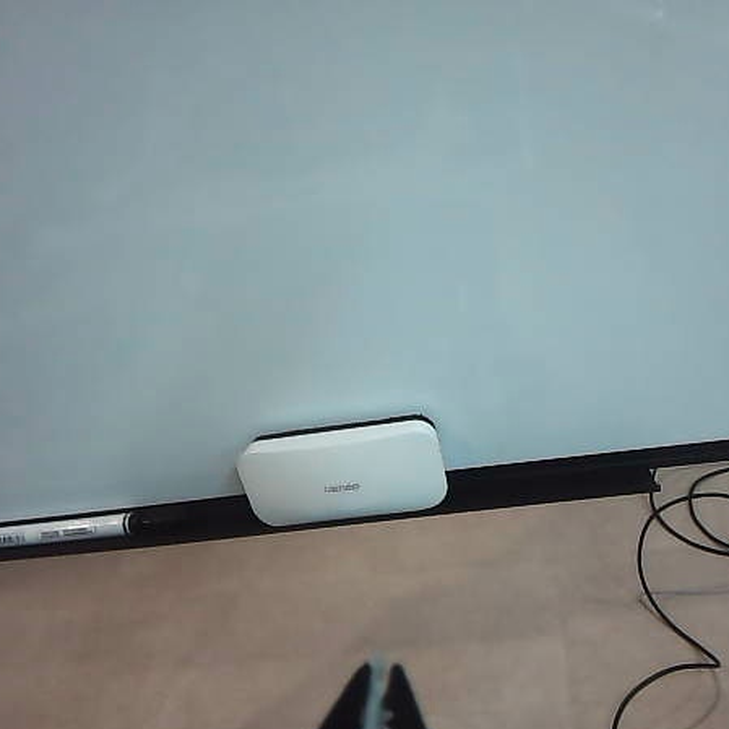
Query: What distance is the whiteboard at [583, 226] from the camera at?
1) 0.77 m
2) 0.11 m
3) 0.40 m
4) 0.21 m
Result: 3
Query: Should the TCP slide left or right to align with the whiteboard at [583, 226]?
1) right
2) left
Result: 1
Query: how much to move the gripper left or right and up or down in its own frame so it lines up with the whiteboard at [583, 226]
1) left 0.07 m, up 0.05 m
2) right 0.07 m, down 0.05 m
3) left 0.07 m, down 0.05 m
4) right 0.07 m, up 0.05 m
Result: 2
